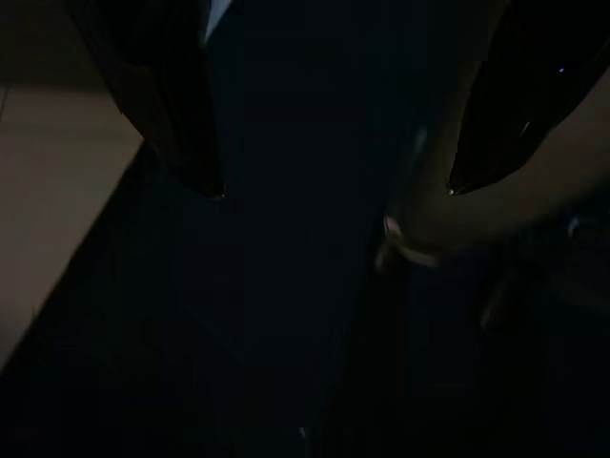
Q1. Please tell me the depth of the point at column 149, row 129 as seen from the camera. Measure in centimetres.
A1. Close to 7.7 centimetres.

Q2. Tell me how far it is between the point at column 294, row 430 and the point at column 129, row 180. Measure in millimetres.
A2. They're about 530 millimetres apart.

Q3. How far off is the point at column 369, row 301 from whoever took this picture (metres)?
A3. Approximately 0.619 metres.

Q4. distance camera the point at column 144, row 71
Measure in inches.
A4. Somewhere near 2.6 inches.

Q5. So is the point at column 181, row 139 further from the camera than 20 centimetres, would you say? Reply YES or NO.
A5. NO

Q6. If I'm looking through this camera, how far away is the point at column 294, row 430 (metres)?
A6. Roughly 0.595 metres.

